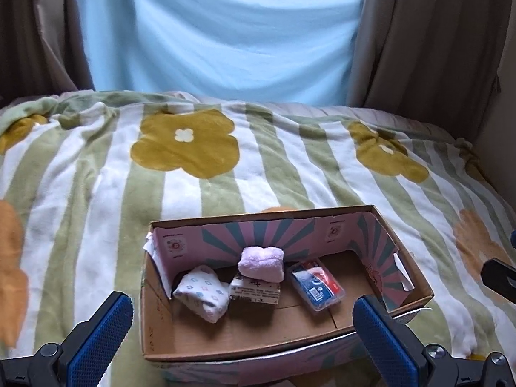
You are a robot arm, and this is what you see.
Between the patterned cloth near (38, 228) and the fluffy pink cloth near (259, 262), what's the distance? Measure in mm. 371 mm.
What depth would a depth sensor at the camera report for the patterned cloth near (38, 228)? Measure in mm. 349 mm.
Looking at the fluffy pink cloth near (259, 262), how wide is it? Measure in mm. 55 mm.
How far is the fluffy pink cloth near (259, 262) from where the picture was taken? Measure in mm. 317 mm.
